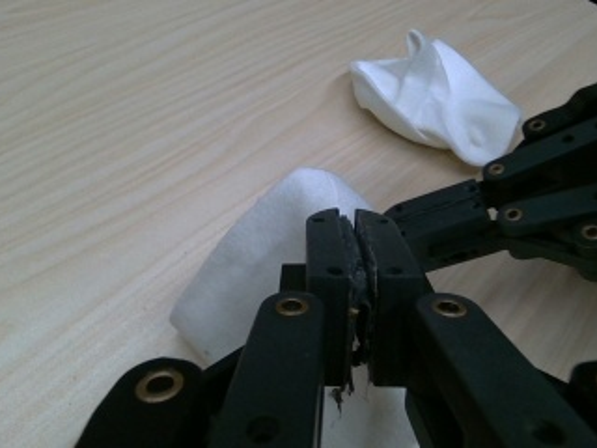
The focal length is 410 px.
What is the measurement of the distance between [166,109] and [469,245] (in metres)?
0.175

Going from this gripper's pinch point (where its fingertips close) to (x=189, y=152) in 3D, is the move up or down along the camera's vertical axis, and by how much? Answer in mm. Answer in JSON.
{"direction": "up", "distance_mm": 45}

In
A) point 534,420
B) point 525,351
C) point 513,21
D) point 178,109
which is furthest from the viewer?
point 513,21

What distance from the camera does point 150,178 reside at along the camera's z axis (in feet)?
0.655

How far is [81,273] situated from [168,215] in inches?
1.70

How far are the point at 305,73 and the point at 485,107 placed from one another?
11.4 cm

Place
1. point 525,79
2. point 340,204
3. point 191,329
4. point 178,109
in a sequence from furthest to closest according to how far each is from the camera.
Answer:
point 525,79 > point 178,109 > point 191,329 > point 340,204

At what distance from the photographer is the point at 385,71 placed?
0.245 meters

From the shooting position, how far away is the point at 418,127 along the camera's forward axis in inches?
8.63

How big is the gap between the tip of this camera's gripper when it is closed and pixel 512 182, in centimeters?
6.7

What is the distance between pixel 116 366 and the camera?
0.150m

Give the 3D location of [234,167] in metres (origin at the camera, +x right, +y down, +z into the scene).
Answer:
(-0.033, -0.029, 0.210)

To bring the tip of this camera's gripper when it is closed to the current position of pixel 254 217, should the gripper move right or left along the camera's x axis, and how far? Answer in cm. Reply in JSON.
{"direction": "left", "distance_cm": 2.6}

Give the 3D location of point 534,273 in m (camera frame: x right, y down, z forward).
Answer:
(0.116, 0.024, 0.193)

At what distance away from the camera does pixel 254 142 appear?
0.221 metres

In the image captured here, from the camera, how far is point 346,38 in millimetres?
289

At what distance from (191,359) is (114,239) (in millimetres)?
65

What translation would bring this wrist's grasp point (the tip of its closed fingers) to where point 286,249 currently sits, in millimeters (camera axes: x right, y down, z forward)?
(-17, -1, 1)

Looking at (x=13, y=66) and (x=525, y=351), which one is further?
(x=13, y=66)

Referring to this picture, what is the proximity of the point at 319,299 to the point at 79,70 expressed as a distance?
0.759ft

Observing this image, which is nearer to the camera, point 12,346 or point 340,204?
point 340,204

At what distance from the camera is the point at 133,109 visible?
0.225 m

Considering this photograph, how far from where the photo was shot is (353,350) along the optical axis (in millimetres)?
82

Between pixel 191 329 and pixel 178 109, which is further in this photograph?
pixel 178 109

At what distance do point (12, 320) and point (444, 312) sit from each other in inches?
6.30

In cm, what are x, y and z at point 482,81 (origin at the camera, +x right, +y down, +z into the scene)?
(11.8, -9.2, 25.4)

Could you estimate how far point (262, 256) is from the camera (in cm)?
11.8
